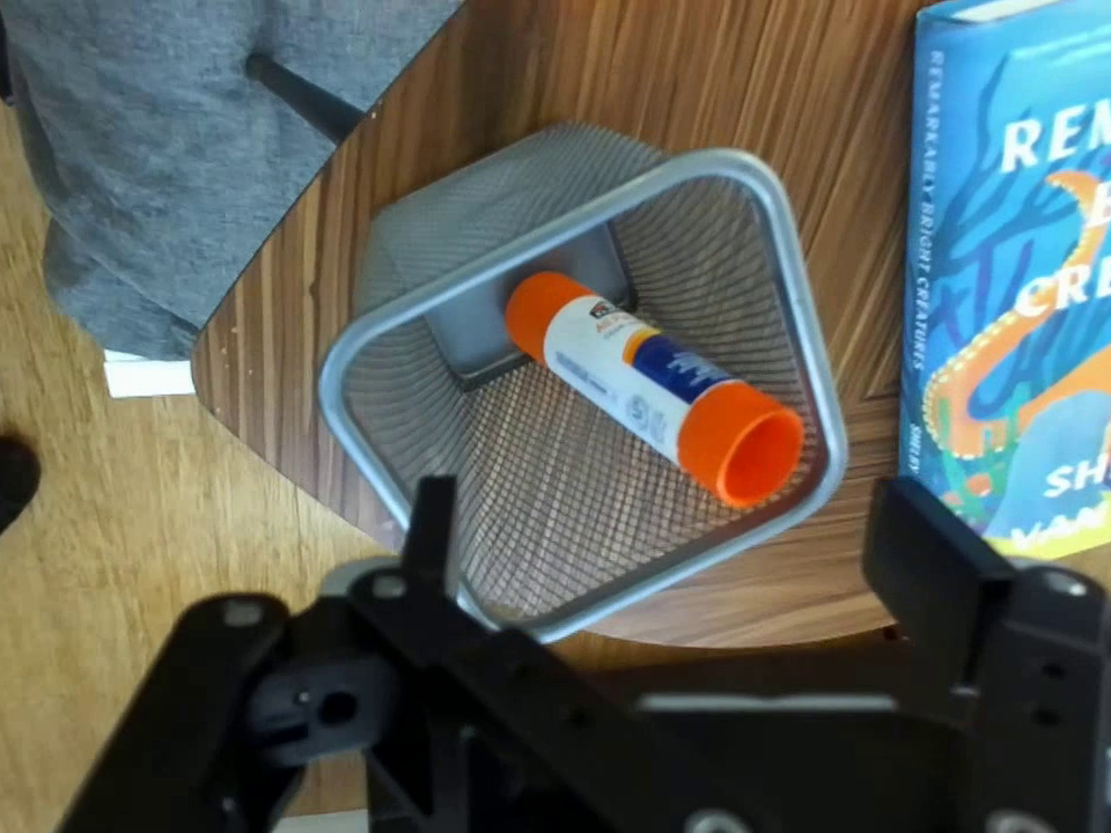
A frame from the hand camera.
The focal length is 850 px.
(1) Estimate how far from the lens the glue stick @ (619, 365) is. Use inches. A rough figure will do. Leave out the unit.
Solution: 9
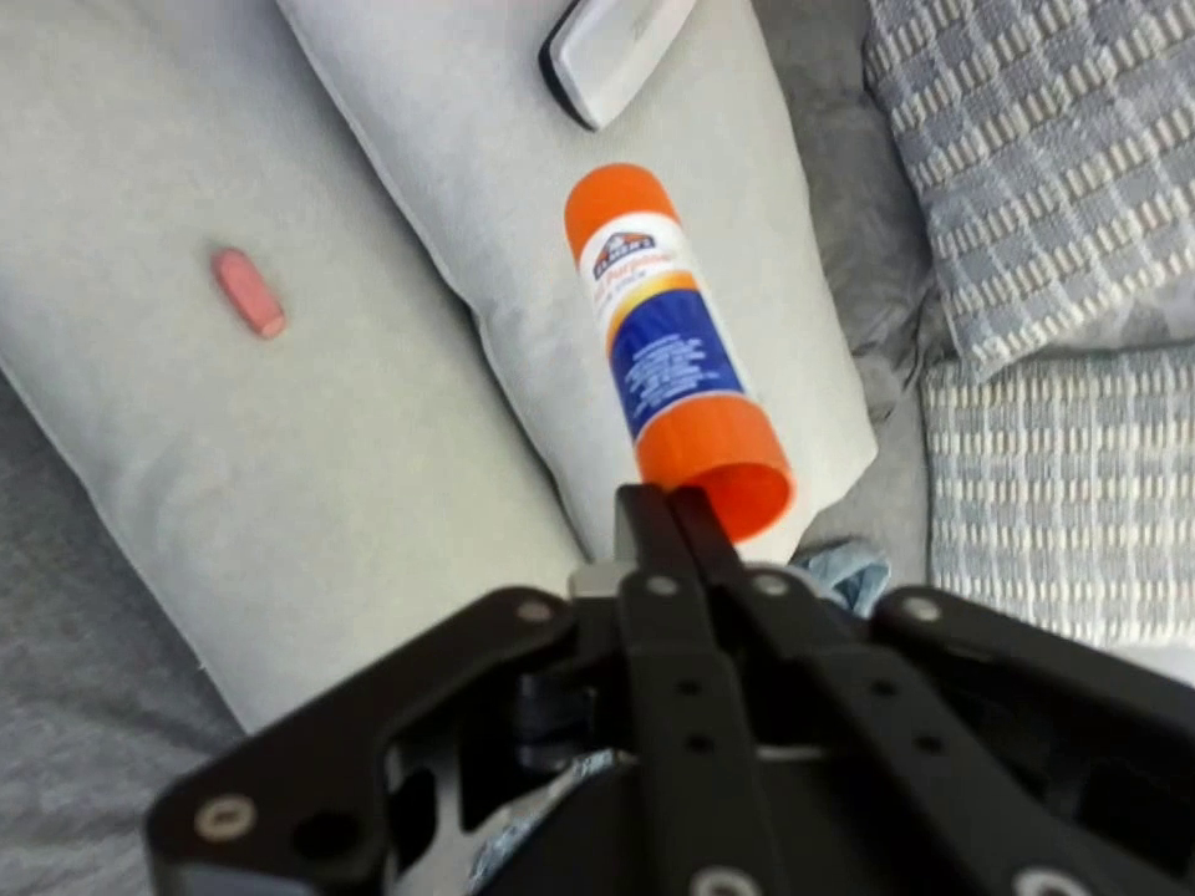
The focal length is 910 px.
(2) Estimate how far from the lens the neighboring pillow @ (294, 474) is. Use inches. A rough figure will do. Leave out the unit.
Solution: 24
